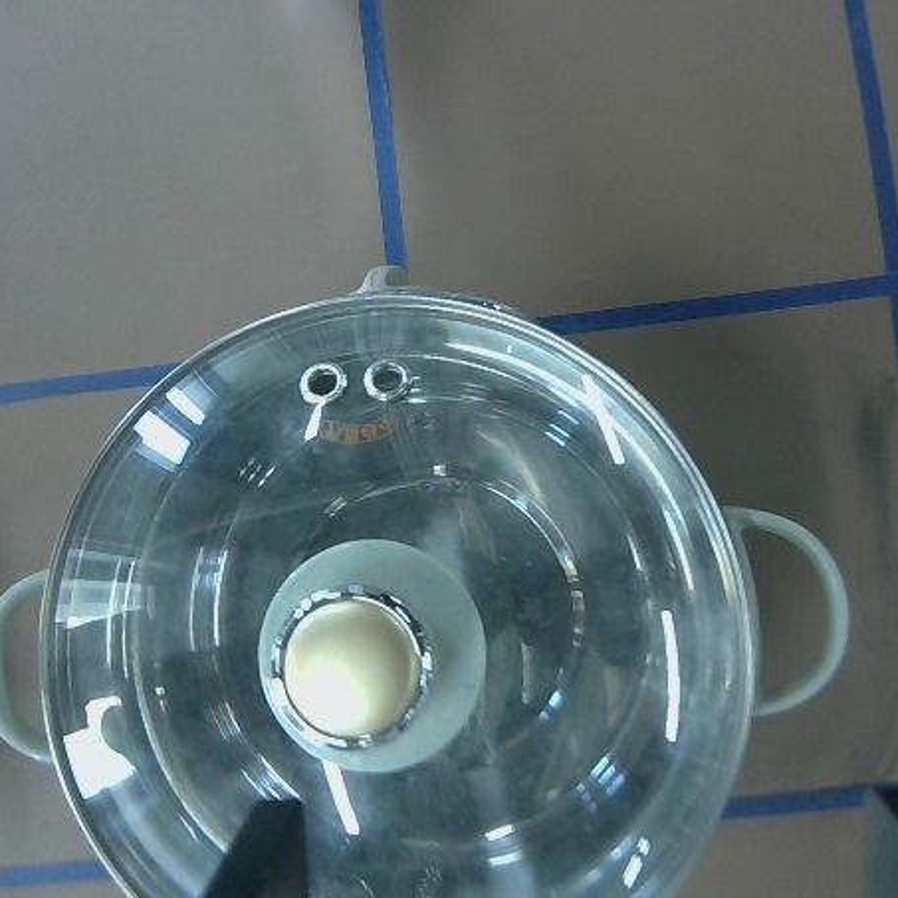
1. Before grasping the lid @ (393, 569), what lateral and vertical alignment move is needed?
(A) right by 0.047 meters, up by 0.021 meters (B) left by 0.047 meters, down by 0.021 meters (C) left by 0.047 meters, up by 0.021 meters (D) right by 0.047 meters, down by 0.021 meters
C
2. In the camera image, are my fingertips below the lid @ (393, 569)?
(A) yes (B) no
A
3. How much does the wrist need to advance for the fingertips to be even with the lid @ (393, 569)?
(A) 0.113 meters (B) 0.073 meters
A
